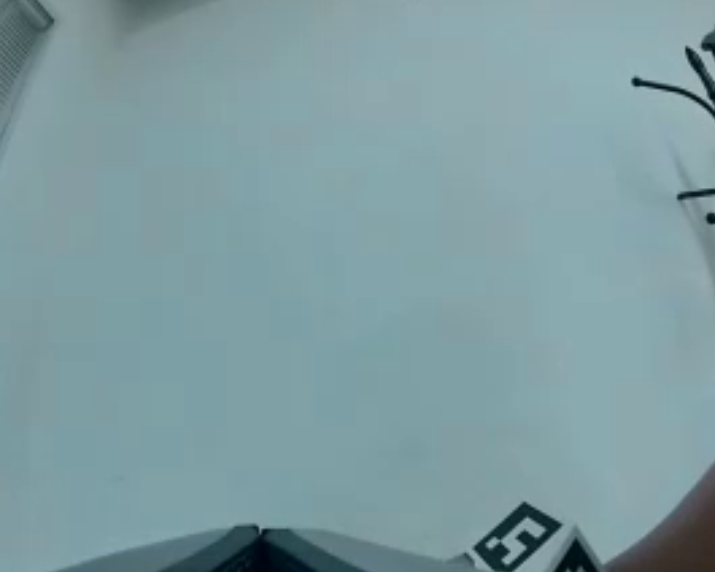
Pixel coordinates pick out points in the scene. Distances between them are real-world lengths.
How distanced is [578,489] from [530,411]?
16.3cm

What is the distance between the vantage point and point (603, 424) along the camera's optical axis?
67.7 cm

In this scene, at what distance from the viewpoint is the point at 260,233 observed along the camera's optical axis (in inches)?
36.31

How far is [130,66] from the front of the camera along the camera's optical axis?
1.30 m

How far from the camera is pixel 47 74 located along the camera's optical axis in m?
0.99

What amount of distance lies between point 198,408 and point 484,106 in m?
0.96

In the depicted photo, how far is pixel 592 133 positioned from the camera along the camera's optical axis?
905 mm

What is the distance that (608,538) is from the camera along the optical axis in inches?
23.72

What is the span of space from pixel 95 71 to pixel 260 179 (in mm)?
923

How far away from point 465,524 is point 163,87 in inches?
57.98

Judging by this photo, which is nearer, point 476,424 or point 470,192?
point 476,424

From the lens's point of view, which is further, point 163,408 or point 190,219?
point 190,219

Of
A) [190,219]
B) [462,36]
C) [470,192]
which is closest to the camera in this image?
[470,192]

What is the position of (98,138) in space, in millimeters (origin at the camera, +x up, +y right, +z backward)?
(524, -842, -1166)

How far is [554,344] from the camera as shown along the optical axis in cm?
74.4

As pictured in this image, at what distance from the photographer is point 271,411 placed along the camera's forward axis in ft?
2.51

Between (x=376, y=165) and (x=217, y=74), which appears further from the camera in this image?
(x=217, y=74)

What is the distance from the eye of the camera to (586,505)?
0.63 m

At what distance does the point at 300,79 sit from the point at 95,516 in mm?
1262

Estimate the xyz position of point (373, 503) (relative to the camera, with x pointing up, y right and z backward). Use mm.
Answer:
(-388, 41, -678)

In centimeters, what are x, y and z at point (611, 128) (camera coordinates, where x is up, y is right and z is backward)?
(37.3, 60.2, -90.5)

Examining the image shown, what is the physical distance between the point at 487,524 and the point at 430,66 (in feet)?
3.49

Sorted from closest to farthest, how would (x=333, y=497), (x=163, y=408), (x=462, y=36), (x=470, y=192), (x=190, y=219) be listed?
(x=333, y=497)
(x=163, y=408)
(x=470, y=192)
(x=190, y=219)
(x=462, y=36)
